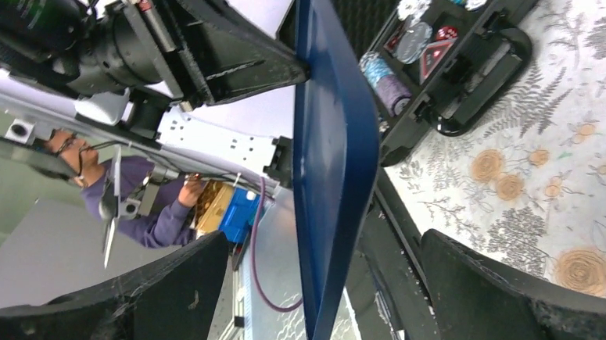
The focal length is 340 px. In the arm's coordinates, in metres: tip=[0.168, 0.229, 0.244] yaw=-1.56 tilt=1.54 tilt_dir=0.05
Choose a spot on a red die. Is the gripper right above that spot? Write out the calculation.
Red die: pixel (446, 33)
Going straight down, the gripper lands at: (589, 317)
Gap right in the image ≈ 0.007 m (measured parallel to the ground, though from here the point appears left of the landing spot)
Gap up in the image ≈ 0.346 m
Image right, in the arm's axes = (cos(yaw), sin(yaw)) = (cos(-1.56), sin(-1.56)) = (0.011, -1.000)
Image up, in the arm's axes = (-sin(yaw), cos(yaw)) = (1.000, 0.011)
Move = gap right * image right + gap up * image up = 0.007 * (0.011, -1.000) + 0.346 * (1.000, 0.011) = (0.346, -0.003) m
Goal = tip + move = (0.168, 0.229) + (0.346, -0.003) = (0.514, 0.226) m
Length of the move = sqrt(0.346^2 + (-0.003)^2) = 0.346 m
Lined up (within 0.02 m)? 0.346 >= 0.02, so no
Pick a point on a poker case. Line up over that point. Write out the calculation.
Poker case: pixel (485, 60)
Going straight down, the gripper lands at: (589, 317)
Gap right in the image ≈ 0.022 m (measured parallel to the ground, though from here the point appears left of the landing spot)
Gap up in the image ≈ 0.293 m
Image right, in the arm's axes = (cos(yaw), sin(yaw)) = (cos(-1.56), sin(-1.56)) = (0.011, -1.000)
Image up, in the arm's axes = (-sin(yaw), cos(yaw)) = (1.000, 0.011)
Move = gap right * image right + gap up * image up = 0.022 * (0.011, -1.000) + 0.293 * (1.000, 0.011) = (0.293, -0.019) m
Goal = tip + move = (0.168, 0.229) + (0.293, -0.019) = (0.461, 0.210) m
Length of the move = sqrt(0.293^2 + (-0.019)^2) = 0.294 m
Lined up before moving (within 0.02 m)? 0.294 >= 0.02, so no
